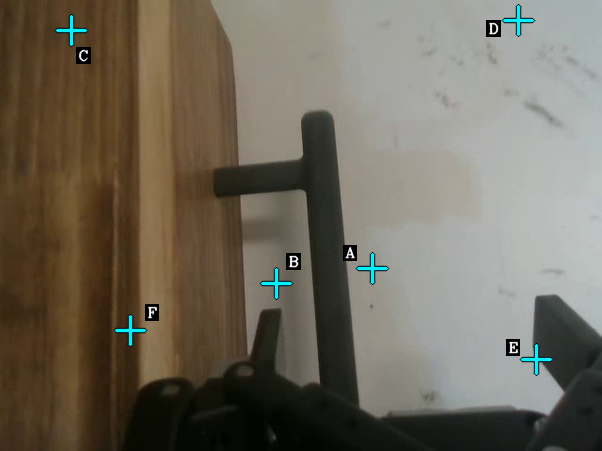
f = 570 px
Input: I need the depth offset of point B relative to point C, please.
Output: 10.9 cm
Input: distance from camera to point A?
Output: 29.9 cm
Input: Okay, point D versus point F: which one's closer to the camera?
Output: point F
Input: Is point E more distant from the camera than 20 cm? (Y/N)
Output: Y
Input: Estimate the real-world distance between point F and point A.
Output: 15.5 cm
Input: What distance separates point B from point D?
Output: 19.9 cm
